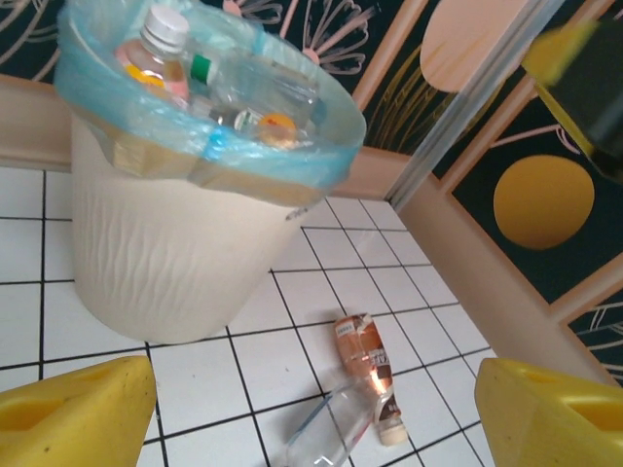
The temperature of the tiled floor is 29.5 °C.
Looking at this photo, what's the depth of the light blue bag at (321, 146), in m?
=> Approximately 0.282 metres
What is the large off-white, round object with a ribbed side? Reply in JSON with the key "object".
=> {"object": "trash bin"}
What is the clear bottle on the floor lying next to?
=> A brown bottle
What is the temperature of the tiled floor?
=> The tiled floor is at 29.5 °C.
From where this photo was taken, how far away is point (244, 320), in m?
=> Approximately 0.519 metres
Which of point (552, 267) and the plastic bottles at (362, 342) is the camera farther from?
=> Point (552, 267)
Estimate depth: point (276, 303). Measure in m.
=> Approximately 0.566 metres
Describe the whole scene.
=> A bin with a plastic liner stands on a white tiled floor with dark lines, and it holds several bottles. Two more bottles lie on the floor near it. Behind are dark patterned panels with plant and round shapes, and yellow gripper parts show at the edges of the view.
